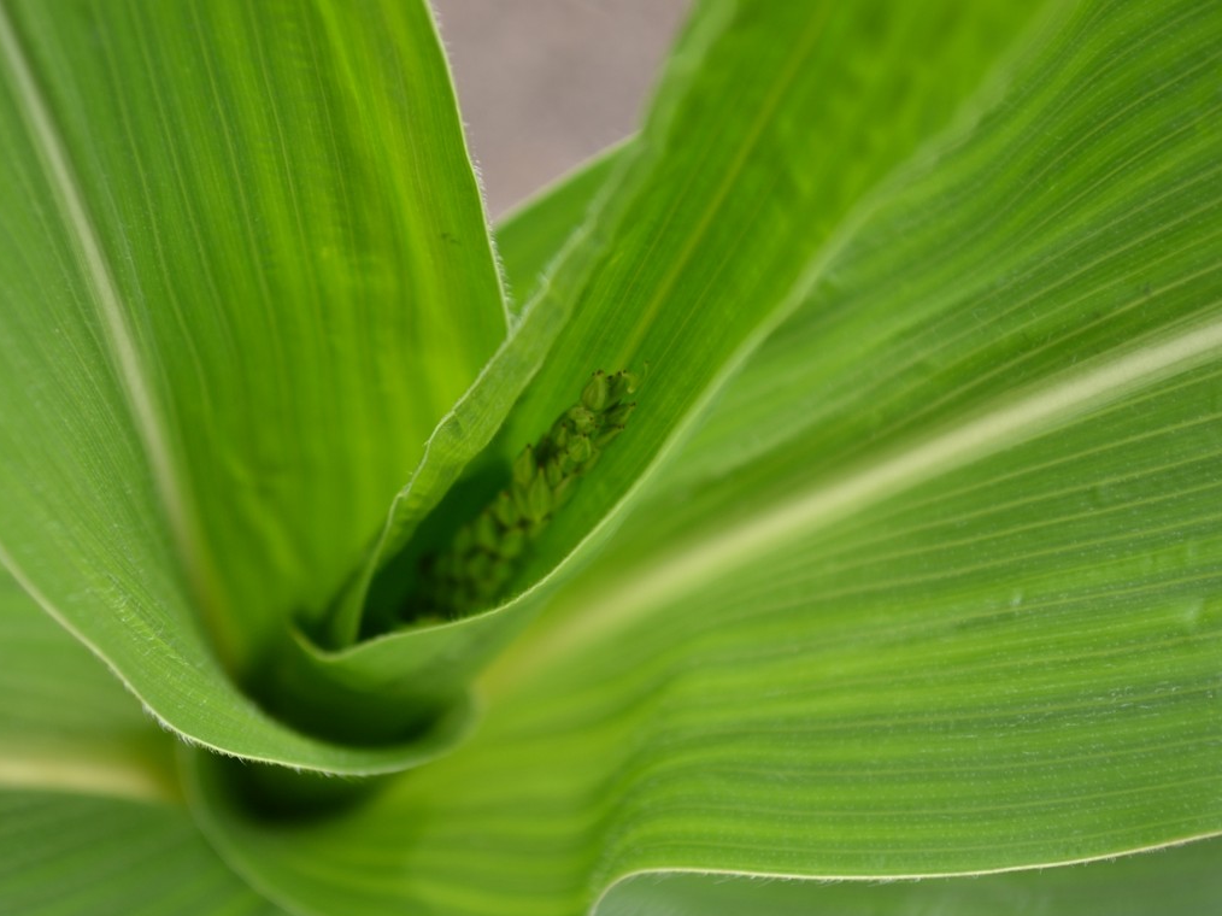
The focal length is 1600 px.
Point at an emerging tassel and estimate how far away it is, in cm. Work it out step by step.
Position in the image: (524, 500)
Opposite edges: (421, 620), (632, 373)
Span in pixels = sqrt((632 - 421)^2 + (620 - 373)^2) = 325 px
Actual span: about 5.5 cm
Depth = focal length * actual span / span in pixels = 1600 * 5.5 / 325 = 27.1 cm
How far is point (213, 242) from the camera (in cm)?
27.0
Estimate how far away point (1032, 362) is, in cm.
29.9
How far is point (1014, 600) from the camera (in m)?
0.287
